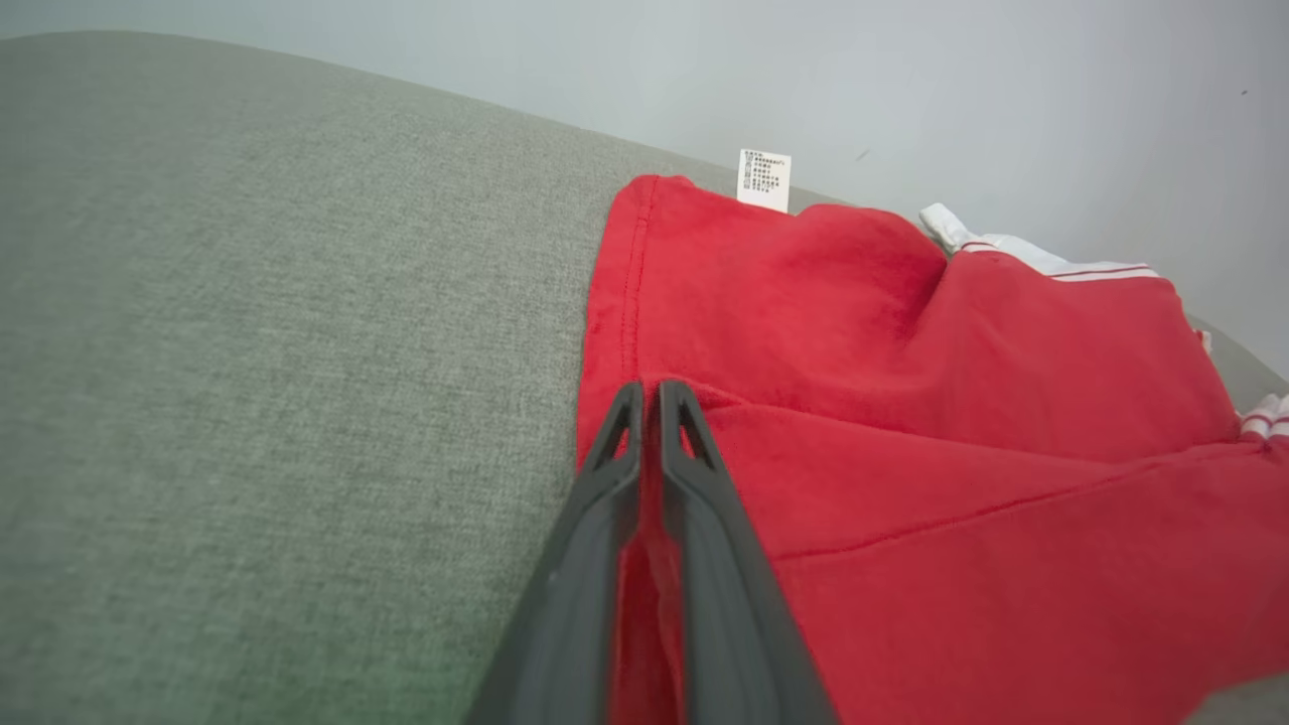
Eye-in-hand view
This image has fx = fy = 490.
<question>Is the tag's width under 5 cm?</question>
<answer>yep</answer>
